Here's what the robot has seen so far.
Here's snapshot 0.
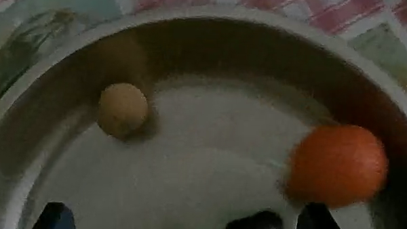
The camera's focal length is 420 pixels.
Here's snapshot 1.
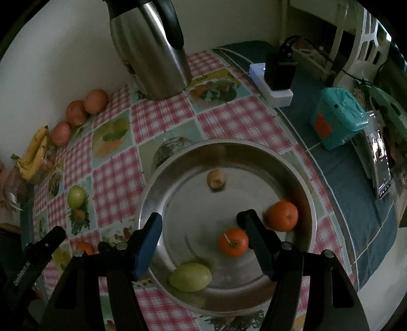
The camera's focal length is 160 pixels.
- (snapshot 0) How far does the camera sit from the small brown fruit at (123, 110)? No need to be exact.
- 7 in
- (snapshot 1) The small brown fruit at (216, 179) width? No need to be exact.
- 1 in
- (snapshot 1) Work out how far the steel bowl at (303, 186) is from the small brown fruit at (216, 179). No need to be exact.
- 4 in
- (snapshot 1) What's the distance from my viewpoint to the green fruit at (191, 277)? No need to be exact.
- 6 in
